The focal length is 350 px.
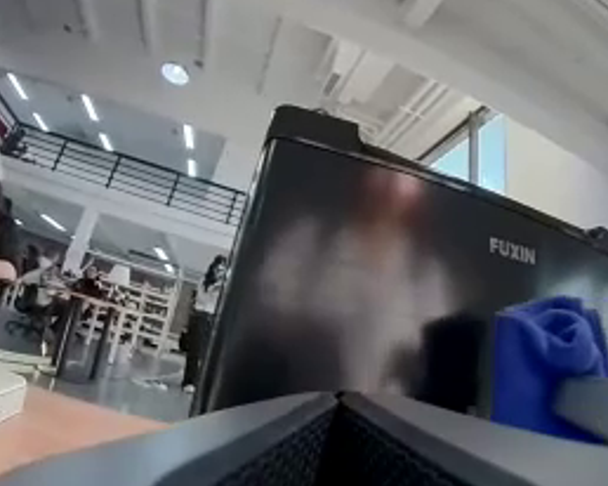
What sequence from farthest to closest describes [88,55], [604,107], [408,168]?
[88,55], [604,107], [408,168]

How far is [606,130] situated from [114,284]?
4.48 metres

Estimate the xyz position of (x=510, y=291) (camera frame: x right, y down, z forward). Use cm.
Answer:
(16.3, 4.0, 25.5)

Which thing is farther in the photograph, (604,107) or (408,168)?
(604,107)

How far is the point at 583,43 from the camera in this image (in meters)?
1.55

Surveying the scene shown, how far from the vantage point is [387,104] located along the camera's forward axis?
5629mm

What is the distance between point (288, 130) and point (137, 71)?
20.519 ft

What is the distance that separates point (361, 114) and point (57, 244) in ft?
18.75

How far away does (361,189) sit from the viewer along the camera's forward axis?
0.810ft

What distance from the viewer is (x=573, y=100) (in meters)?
1.97

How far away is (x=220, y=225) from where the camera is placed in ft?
18.44

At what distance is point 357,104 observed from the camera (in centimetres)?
584.8

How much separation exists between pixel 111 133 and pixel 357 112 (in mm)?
4256

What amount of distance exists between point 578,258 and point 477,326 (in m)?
0.15

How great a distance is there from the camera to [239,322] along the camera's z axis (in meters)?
0.21

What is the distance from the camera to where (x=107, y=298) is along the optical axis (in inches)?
128.09

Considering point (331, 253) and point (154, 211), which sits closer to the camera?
point (331, 253)

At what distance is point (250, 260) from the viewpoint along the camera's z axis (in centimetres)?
22.2

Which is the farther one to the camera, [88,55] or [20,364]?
[88,55]

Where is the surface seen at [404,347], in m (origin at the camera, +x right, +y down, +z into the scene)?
(0.066, 0.071, 0.227)

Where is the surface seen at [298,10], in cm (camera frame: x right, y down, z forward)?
(-4.8, -119.8, 163.1)

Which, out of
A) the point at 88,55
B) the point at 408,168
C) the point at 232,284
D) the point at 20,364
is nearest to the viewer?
the point at 232,284

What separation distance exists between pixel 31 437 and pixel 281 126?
80.8 cm
